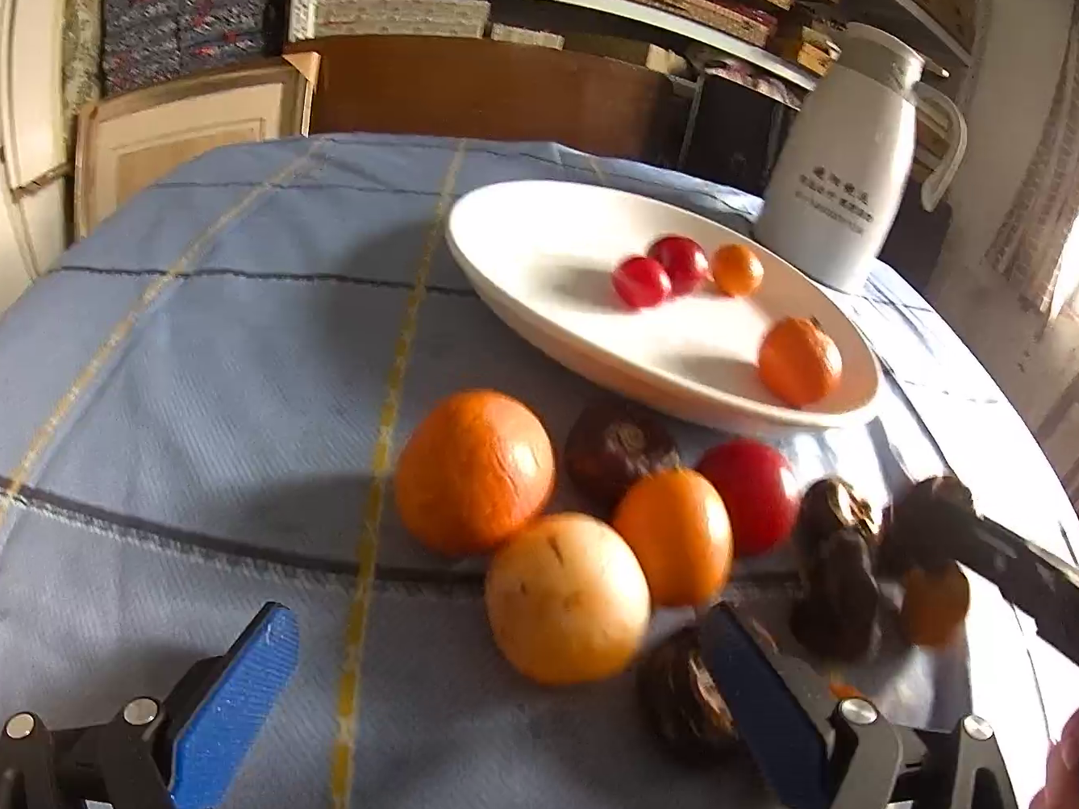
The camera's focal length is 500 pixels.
Input: If a card slides sideways across the lens and the small orange at pixel 477,464 is still visible after the red fruit at pixel 755,482 is hidden, which side did the card come from, right or left? Format: JSON
Output: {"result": "right"}
Input: In a horizontally mirrored copy of this shot, the small orange at pixel 477,464 sits on which side of the red fruit at pixel 755,482, right or left? Format: JSON
Output: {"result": "right"}
